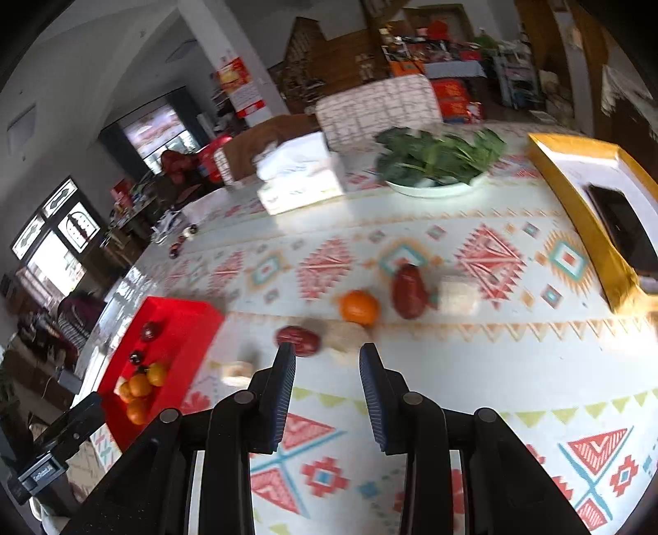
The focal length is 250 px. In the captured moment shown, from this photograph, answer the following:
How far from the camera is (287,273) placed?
31.6cm

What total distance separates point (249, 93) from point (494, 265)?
9.086ft

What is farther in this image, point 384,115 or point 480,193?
point 384,115

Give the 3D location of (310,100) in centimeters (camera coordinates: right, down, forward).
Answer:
(-20.5, -259.5, 288.3)

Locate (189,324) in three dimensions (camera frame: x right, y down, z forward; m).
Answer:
(-0.201, 0.059, 0.332)

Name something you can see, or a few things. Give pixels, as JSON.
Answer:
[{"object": "red date", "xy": [298, 340]}]

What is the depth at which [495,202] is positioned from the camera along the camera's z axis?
0.248 metres

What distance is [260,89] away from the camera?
1946 millimetres

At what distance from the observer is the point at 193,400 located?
240 mm

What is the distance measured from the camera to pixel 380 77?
2.306 meters

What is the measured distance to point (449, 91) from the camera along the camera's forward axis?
4.522 ft

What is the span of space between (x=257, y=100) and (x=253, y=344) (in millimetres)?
2683

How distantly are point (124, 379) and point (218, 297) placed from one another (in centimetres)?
25.0

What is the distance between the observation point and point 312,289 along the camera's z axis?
278mm

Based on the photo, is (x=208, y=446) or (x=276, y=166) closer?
(x=208, y=446)

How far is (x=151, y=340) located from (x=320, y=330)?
0.304 m

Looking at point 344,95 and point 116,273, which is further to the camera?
point 116,273

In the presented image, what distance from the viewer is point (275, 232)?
402 mm
